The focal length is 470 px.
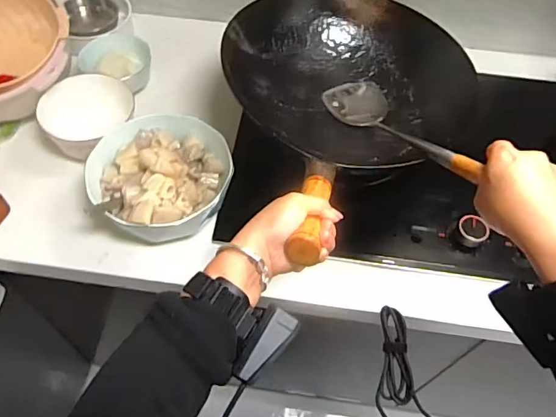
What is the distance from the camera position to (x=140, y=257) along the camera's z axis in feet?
2.292

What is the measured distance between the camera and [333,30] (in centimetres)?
79.5

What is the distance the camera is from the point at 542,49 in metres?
0.939

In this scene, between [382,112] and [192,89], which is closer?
[382,112]

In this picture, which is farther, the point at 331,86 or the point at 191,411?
the point at 331,86

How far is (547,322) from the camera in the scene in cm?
37.6

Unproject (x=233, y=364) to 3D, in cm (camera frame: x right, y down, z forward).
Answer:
(-3.8, 13.3, 39.9)

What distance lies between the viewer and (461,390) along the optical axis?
2.953ft

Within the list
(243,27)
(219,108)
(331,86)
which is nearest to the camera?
(243,27)

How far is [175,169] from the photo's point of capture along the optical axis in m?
0.656

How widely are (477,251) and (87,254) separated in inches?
22.89

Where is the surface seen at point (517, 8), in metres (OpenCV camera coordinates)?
(0.457, -0.382, 0.916)

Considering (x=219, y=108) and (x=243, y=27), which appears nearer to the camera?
(x=243, y=27)

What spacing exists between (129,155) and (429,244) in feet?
1.559

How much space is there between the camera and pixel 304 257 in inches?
16.76

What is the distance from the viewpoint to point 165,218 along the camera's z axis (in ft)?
2.043

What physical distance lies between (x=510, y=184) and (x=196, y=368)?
0.986 ft

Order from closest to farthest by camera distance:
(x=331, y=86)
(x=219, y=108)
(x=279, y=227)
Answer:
(x=279, y=227) < (x=331, y=86) < (x=219, y=108)

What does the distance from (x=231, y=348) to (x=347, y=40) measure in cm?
59.0

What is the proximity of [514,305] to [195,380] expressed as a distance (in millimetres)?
272

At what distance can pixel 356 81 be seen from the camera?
79.2 cm

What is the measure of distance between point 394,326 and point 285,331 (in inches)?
10.97

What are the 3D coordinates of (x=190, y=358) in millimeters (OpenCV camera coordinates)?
(-70, 120, 373)
